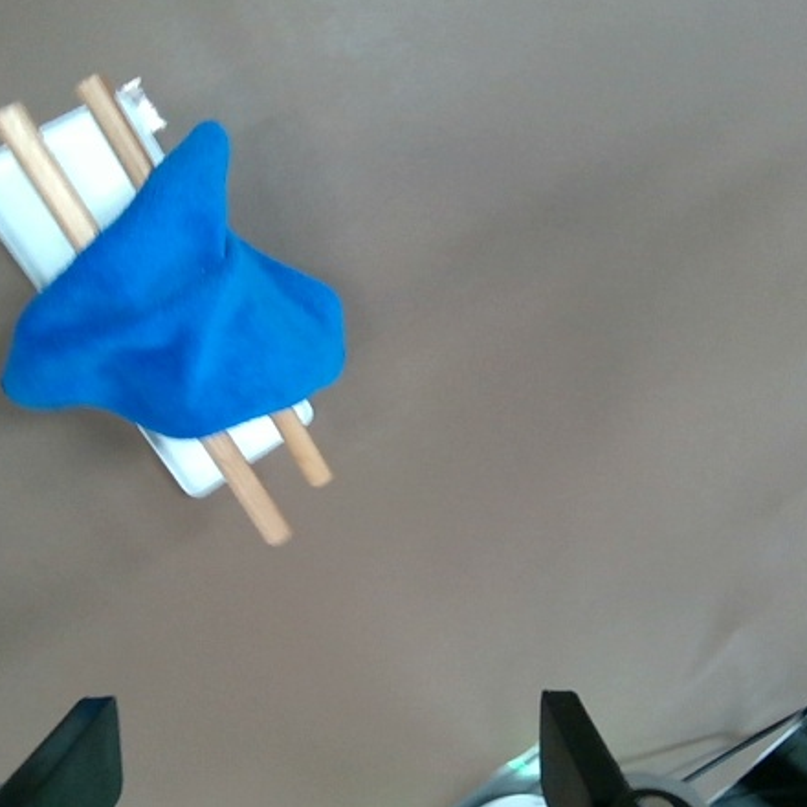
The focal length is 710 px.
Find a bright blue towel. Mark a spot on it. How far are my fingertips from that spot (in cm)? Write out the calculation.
Where the fingertips would meet: pixel (333, 705), depth ≈ 16.4 cm
Bright blue towel: pixel (175, 329), depth ≈ 32.9 cm
Ahead = object depth − fingertip depth = 32.9 − 16.4 = 16.5 cm
Right of the fingertips ≈ -8.4 cm
Down from the fingertips ≈ -11.2 cm
Distance = √(ahead² + right² + down²) = √(16.5² + (-8.4)² + (-11.2)²) = 21.6 cm
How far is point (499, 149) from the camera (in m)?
0.530
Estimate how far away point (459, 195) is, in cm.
52.6
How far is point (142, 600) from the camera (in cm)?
50.1
